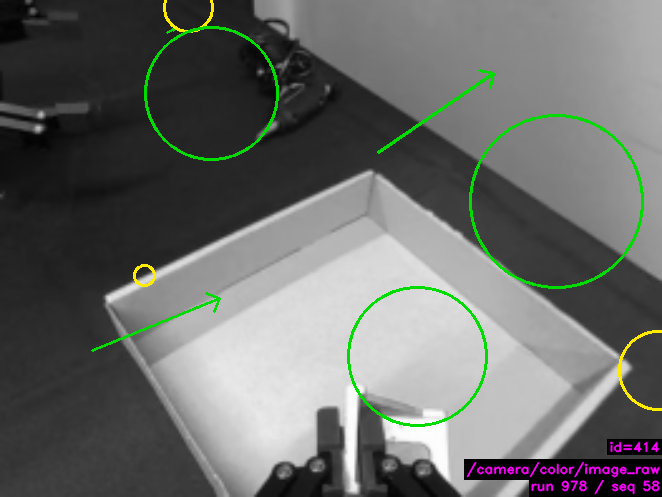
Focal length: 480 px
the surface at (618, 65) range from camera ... 57.5 centimetres
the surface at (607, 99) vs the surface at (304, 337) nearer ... the surface at (304, 337)
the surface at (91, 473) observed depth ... 22.9 centimetres
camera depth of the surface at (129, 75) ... 49.8 centimetres
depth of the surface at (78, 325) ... 28.6 centimetres
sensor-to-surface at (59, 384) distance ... 25.8 centimetres
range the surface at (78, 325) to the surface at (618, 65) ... 62.7 centimetres
